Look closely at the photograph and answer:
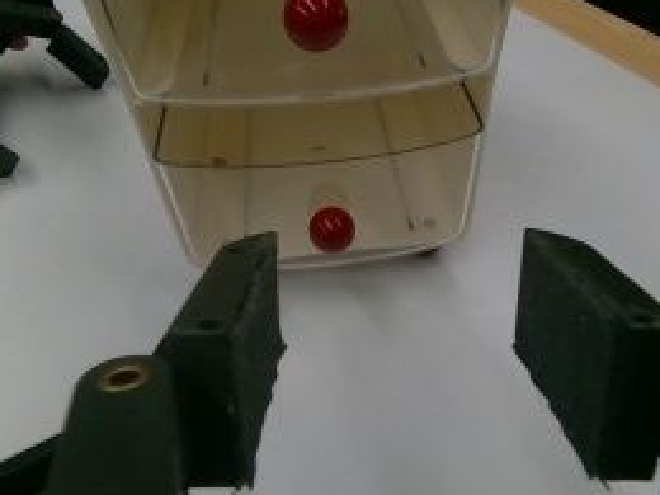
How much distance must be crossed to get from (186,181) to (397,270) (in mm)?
107

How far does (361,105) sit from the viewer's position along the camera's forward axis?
0.193 meters

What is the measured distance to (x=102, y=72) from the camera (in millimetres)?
374

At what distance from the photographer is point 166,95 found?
18.4 centimetres

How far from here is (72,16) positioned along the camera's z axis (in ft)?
1.505

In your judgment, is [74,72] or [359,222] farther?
[74,72]

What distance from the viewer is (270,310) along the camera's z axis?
9.5 cm

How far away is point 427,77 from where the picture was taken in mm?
184

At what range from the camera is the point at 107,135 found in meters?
0.348

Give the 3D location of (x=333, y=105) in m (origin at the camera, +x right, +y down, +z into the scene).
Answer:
(0.001, -0.050, 0.192)

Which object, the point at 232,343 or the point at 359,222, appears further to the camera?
the point at 359,222

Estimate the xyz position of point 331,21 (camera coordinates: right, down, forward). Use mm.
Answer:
(0, -68, 165)

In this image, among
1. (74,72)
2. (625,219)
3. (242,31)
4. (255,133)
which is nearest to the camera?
(242,31)

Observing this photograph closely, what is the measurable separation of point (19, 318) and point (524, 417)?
224 millimetres

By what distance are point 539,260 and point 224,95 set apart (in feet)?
0.422

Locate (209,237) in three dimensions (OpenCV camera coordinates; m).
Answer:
(-0.050, -0.004, 0.232)

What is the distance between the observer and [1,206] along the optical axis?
30.8cm

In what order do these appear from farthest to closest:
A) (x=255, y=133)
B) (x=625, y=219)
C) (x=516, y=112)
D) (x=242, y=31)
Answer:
(x=516, y=112), (x=625, y=219), (x=255, y=133), (x=242, y=31)

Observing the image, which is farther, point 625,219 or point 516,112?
point 516,112

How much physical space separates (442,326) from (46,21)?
0.311 m

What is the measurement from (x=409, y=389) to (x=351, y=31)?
0.451 ft

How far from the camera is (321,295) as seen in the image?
10.07 inches

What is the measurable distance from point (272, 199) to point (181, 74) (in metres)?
0.060
